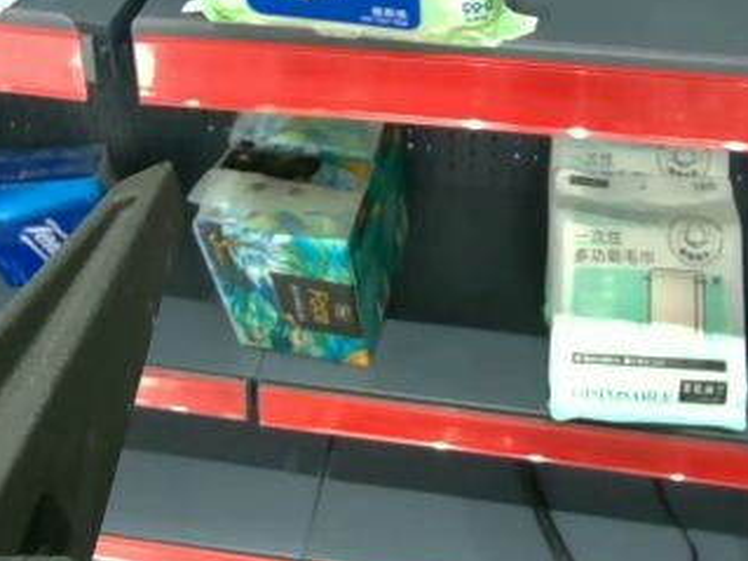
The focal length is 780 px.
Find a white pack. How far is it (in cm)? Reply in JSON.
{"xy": [646, 231], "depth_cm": 69.3}
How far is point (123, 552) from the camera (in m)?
0.933
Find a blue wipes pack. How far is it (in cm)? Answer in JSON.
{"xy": [26, 193], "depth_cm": 67.9}
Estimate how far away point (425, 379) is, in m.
0.697
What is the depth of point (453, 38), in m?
0.400
